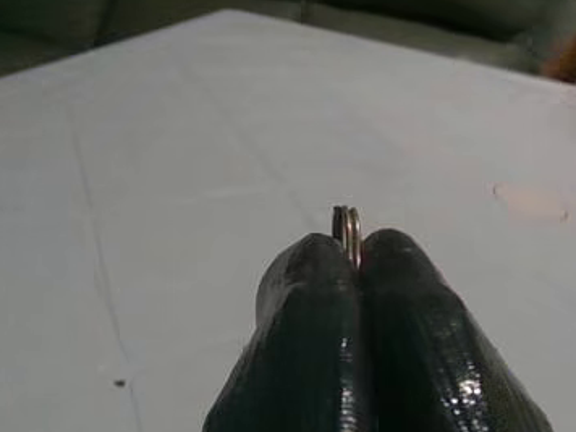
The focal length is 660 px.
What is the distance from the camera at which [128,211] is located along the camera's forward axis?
33.4cm

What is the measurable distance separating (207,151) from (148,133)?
0.145 ft

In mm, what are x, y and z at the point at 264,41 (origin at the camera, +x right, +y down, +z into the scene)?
(-28, -200, 752)

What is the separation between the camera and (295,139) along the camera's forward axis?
0.463 m

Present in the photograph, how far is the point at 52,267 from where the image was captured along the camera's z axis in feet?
0.917

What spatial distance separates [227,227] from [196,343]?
0.313 feet

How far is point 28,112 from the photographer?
1.418ft

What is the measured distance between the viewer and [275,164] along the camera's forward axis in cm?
41.6

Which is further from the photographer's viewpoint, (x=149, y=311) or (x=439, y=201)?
(x=439, y=201)

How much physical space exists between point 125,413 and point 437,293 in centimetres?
16.8

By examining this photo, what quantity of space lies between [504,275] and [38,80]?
1.184ft

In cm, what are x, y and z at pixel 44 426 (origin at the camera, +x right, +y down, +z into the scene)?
(-7.7, 6.6, 20.5)

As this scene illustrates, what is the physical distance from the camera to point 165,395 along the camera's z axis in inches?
8.77

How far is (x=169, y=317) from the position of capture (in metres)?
0.260

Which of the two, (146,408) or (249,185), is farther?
(249,185)

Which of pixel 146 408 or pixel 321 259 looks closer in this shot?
pixel 321 259

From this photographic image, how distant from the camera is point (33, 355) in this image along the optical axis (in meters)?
0.232

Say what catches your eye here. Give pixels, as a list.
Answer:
- small metal ring [345, 225]
